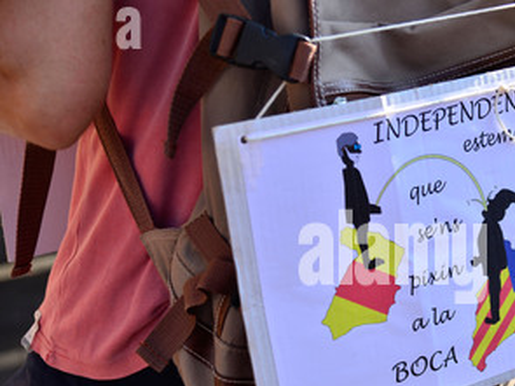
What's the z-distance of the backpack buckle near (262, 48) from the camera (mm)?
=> 1560 mm
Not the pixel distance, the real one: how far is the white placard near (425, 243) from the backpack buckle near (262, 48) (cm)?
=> 27.4 cm
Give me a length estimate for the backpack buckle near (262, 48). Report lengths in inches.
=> 4.0 in
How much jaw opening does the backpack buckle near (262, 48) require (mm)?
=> 42 mm
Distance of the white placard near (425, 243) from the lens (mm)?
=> 1657 mm
